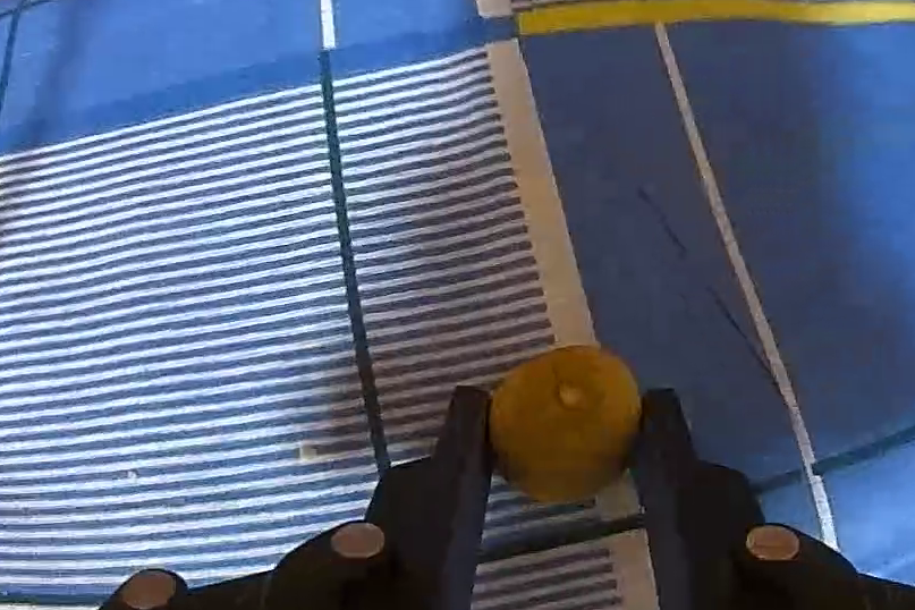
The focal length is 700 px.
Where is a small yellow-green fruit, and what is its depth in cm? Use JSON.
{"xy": [566, 424], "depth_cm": 10.8}
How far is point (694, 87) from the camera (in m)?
0.15
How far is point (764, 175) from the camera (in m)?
0.15
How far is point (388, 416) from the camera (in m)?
0.12
